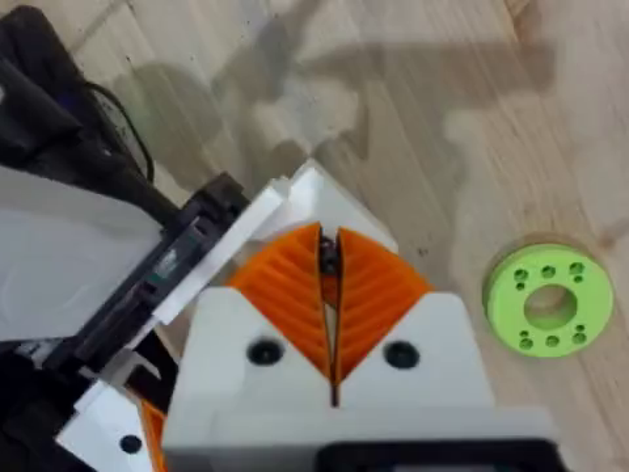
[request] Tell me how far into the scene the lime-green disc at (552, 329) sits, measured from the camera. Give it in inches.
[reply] 14.1 in.
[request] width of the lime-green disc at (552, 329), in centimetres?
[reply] 9.0 cm.
